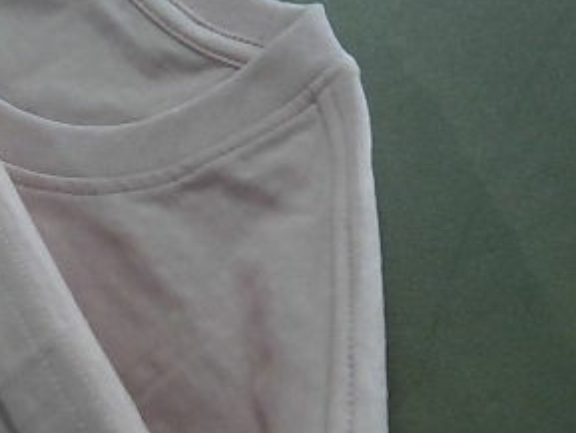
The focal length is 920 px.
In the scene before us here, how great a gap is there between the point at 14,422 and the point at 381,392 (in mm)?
86

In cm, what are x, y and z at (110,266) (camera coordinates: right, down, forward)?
(-4.7, 1.3, 24.0)

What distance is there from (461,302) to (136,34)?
0.390ft

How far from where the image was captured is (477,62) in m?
0.255

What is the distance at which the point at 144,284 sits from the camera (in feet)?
0.780

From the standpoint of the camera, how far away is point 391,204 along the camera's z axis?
242mm

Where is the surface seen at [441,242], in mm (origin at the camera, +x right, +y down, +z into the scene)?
(39, 7, 237)

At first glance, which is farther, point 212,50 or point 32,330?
point 212,50

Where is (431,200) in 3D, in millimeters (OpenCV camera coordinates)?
(37, -4, 242)

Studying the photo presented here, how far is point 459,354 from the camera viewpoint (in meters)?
0.226

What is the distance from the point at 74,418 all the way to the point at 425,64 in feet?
0.434

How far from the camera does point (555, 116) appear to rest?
9.75 inches

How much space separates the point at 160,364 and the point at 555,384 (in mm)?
96

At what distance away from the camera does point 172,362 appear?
0.230 metres

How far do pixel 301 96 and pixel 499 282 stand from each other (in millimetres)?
70

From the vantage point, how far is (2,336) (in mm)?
217

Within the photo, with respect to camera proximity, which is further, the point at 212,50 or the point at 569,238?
the point at 212,50

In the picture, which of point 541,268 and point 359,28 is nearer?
point 541,268

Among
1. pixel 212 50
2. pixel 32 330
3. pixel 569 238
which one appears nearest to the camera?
pixel 32 330

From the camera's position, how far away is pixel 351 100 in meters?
0.244

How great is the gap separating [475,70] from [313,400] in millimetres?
102

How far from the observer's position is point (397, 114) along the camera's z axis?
0.251m

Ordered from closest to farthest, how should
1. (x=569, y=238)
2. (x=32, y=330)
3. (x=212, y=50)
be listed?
(x=32, y=330) → (x=569, y=238) → (x=212, y=50)
